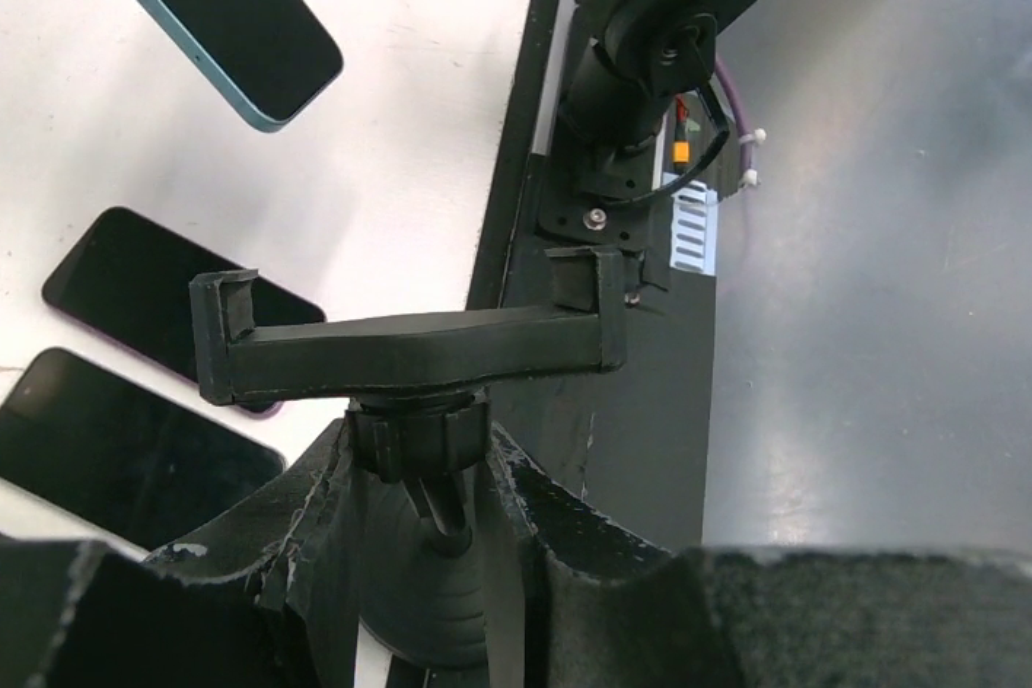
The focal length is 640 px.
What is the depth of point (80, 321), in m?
0.34
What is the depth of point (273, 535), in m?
0.08
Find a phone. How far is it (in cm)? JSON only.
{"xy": [88, 440], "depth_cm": 32.0}
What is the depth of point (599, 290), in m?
0.12
